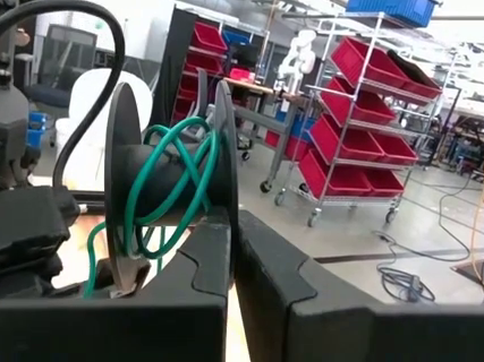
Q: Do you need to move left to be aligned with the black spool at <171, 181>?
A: yes
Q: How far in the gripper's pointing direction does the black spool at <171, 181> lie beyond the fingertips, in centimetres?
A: Depth-wise, along the approach, the black spool at <171, 181> lies in front of the fingers by 0.6cm.
